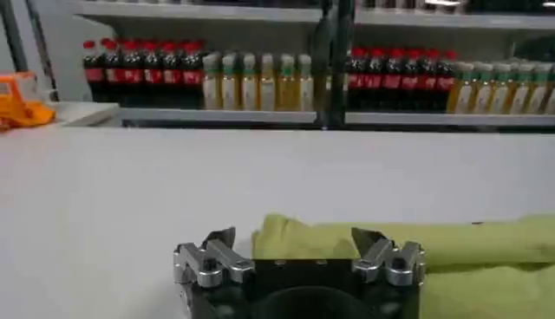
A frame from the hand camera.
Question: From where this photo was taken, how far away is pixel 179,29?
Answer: 1.249 m.

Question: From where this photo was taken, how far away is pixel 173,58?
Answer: 1.026 m.

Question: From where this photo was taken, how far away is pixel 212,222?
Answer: 0.287 m.

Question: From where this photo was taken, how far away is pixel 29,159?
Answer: 0.423 m.

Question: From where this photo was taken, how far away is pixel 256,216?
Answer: 0.300 m.

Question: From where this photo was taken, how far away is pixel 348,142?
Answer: 0.543 m.

